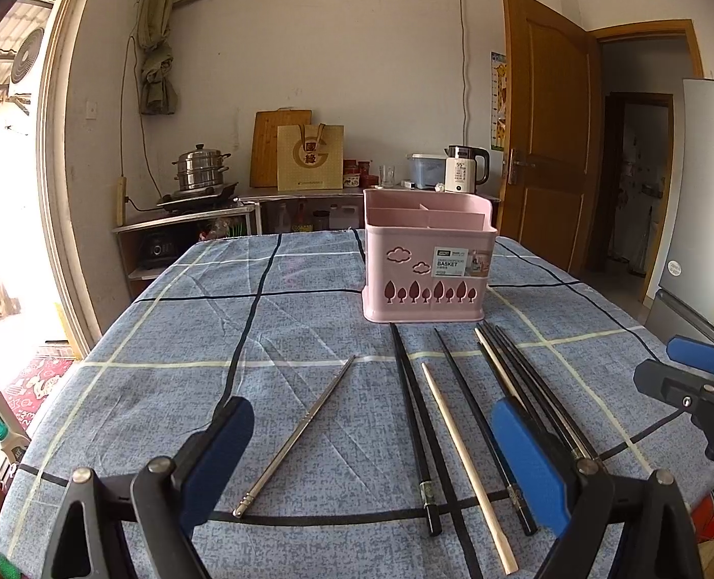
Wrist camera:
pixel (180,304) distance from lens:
1.3 feet
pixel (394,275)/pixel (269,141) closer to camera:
Pixel (394,275)
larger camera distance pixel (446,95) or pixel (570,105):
Pixel (446,95)
